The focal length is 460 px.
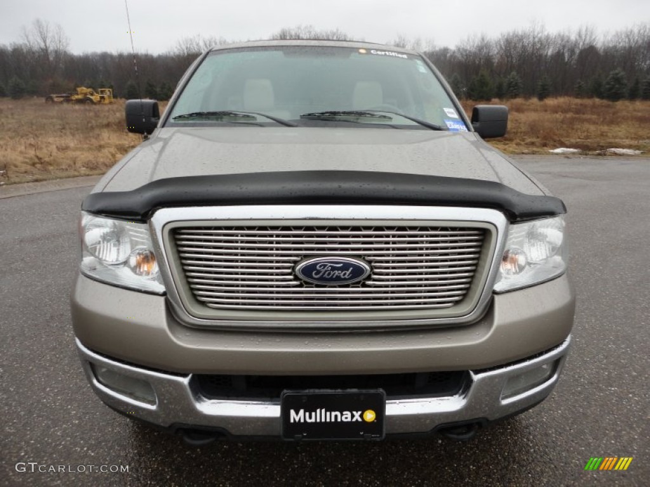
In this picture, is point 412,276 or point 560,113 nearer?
point 412,276

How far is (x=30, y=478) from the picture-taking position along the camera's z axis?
1854 mm

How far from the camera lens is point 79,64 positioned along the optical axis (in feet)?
258

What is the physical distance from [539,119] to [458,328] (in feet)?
97.1

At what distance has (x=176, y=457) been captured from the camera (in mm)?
1965

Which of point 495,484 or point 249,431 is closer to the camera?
point 249,431

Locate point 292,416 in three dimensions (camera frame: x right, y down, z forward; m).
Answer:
(-0.11, 0.56, 1.50)

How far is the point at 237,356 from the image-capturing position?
146cm

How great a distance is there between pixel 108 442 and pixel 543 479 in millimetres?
1852

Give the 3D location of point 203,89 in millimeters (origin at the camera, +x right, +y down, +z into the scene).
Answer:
(-772, -982, 2939)

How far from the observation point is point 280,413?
1497 mm

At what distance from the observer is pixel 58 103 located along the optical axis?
1975 inches

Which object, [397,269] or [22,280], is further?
[22,280]

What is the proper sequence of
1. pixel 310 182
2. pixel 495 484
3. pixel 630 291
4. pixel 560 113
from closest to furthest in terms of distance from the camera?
1. pixel 310 182
2. pixel 495 484
3. pixel 630 291
4. pixel 560 113

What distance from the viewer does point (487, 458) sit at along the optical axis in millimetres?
1979

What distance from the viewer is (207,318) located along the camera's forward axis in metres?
1.53

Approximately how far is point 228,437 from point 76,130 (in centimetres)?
2172

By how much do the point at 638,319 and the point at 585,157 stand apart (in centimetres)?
1209

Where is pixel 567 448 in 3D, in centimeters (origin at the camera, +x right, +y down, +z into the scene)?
(107, 91, 205)

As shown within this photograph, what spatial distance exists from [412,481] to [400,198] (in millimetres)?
1174

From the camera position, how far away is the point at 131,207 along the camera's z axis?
1536 millimetres

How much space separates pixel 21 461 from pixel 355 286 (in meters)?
1.62

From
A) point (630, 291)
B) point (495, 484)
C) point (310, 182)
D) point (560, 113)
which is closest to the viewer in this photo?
point (310, 182)
